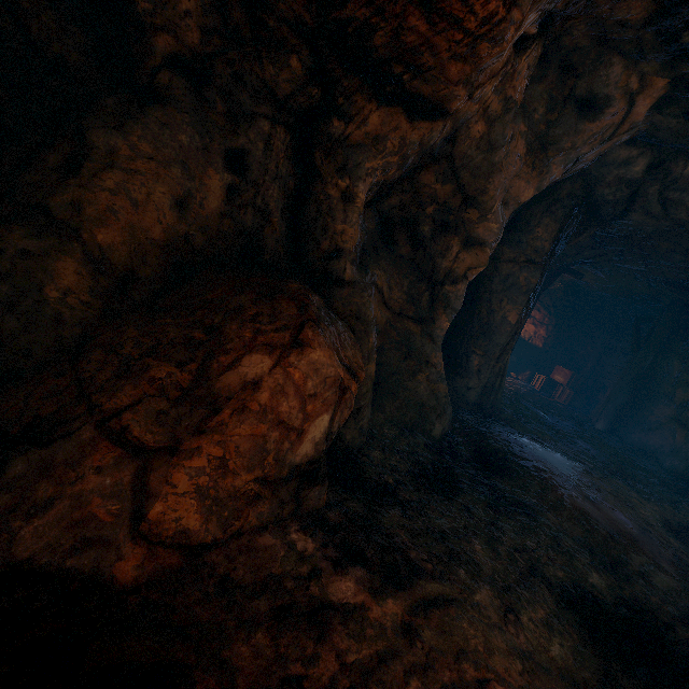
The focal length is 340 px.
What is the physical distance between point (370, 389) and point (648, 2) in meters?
4.14

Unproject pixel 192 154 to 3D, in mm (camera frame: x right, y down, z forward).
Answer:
(-1273, -1588, 2879)

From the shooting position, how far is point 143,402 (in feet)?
6.07

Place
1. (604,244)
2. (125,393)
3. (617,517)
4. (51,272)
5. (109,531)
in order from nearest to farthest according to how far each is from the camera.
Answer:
(109,531), (125,393), (51,272), (617,517), (604,244)

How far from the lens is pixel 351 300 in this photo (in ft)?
11.7

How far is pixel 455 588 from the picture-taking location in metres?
2.15

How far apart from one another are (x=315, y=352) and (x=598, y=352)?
1599cm

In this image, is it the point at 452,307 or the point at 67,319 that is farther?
the point at 452,307

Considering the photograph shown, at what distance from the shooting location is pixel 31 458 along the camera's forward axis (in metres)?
1.59

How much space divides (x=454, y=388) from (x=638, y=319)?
9.81 meters

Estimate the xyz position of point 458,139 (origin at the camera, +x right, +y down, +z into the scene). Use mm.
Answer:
(1203, -2173, 3650)

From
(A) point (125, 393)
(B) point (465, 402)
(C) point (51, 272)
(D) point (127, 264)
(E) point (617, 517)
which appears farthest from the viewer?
(B) point (465, 402)

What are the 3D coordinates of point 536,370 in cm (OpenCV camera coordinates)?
(831, 114, 1489)

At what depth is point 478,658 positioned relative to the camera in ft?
5.84

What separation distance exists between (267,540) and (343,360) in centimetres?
122

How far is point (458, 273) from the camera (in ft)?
15.5

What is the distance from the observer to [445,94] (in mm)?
2877

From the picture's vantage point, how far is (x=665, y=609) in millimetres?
2969

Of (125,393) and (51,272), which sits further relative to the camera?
(51,272)

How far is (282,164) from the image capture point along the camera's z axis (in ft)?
10.7

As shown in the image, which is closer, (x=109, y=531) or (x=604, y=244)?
(x=109, y=531)

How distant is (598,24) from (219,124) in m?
3.74

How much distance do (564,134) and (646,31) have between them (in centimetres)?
111
